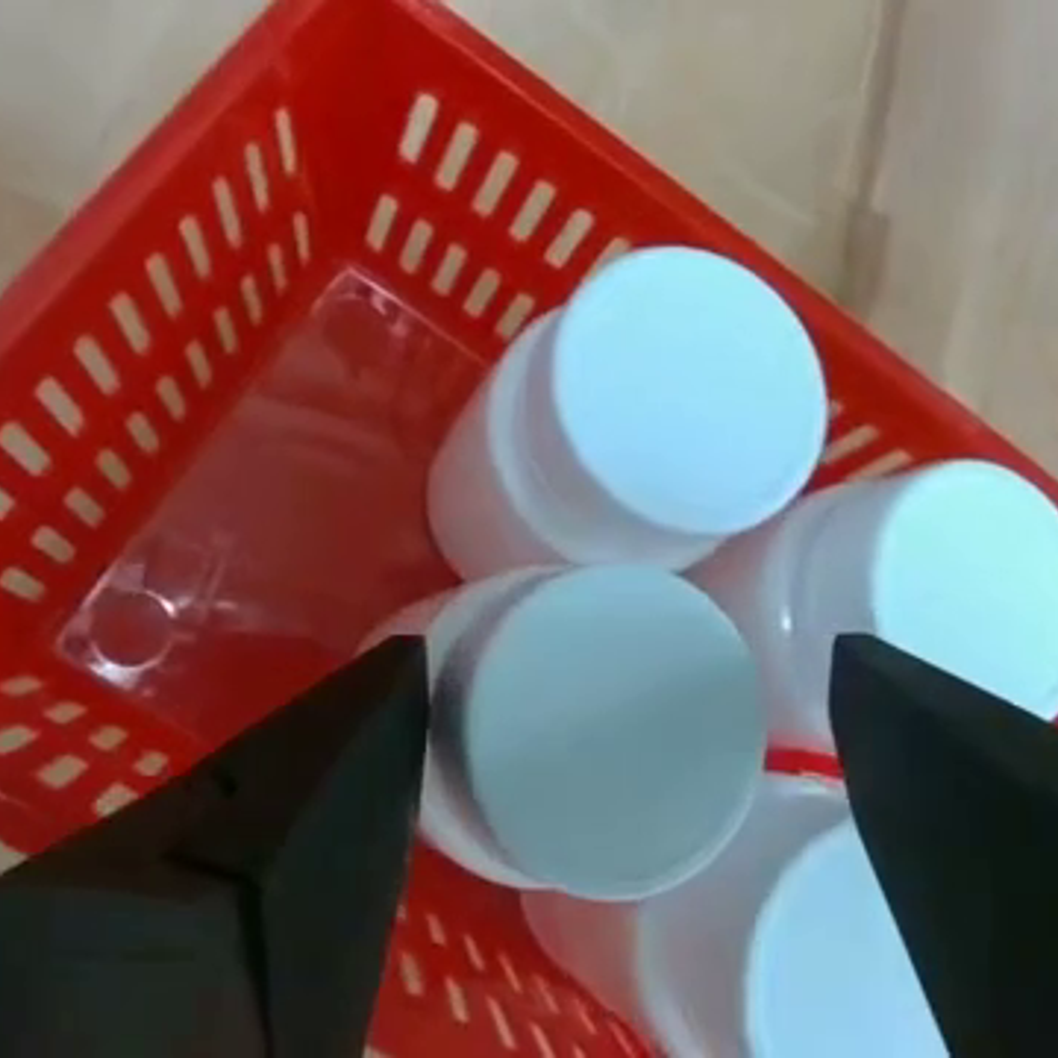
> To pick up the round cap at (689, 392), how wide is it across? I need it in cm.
3.5
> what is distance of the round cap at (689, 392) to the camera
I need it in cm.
11.4
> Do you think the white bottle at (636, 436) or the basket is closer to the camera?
white bottle
